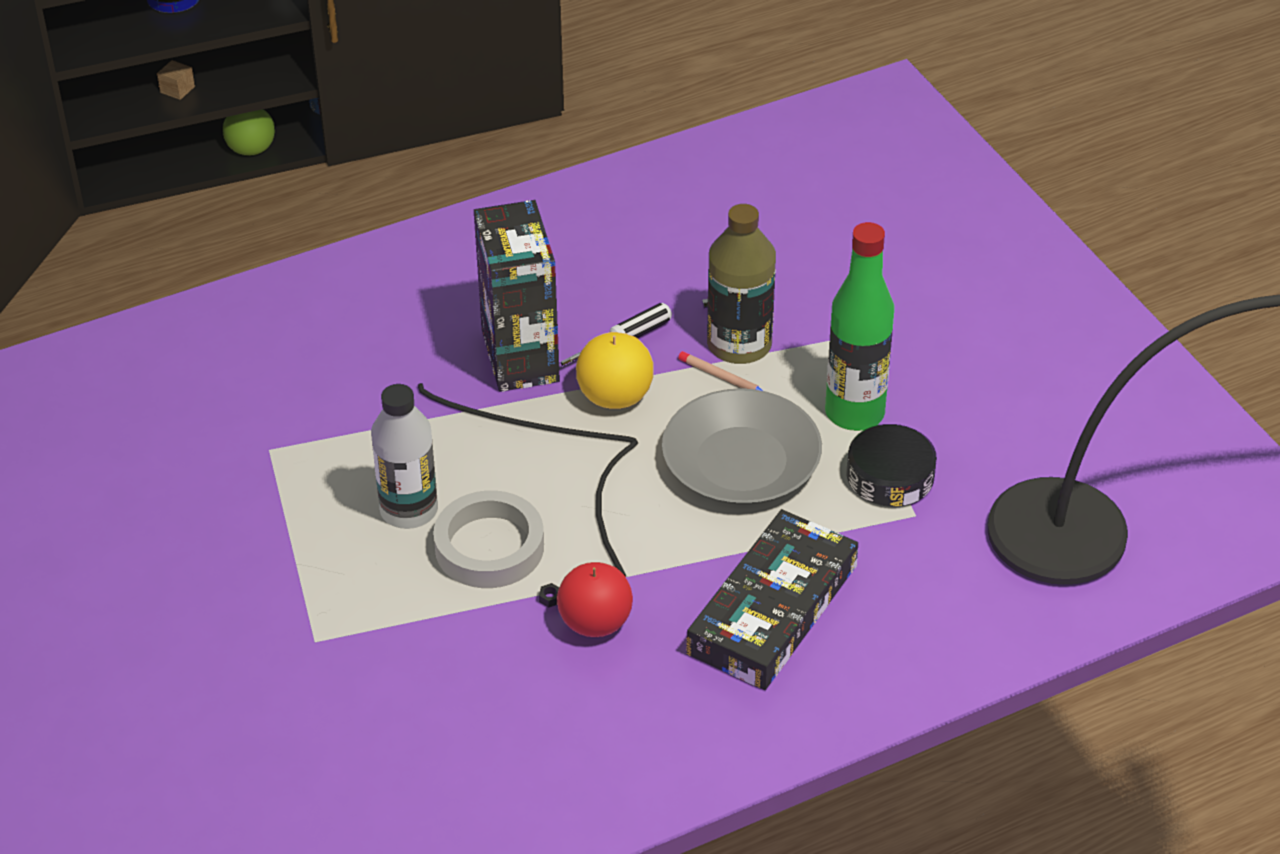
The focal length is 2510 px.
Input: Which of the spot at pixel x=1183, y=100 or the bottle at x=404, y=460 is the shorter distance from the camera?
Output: the bottle at x=404, y=460
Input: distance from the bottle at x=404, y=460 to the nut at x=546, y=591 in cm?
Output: ~18 cm
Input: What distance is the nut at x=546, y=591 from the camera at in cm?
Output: ~232 cm
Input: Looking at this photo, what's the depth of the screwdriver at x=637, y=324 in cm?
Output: ~255 cm
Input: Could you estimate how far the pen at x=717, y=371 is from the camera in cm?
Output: ~252 cm
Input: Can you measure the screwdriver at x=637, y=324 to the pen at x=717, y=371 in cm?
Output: ~10 cm
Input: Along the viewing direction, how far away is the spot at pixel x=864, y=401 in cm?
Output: ~244 cm
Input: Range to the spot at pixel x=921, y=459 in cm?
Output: ~240 cm
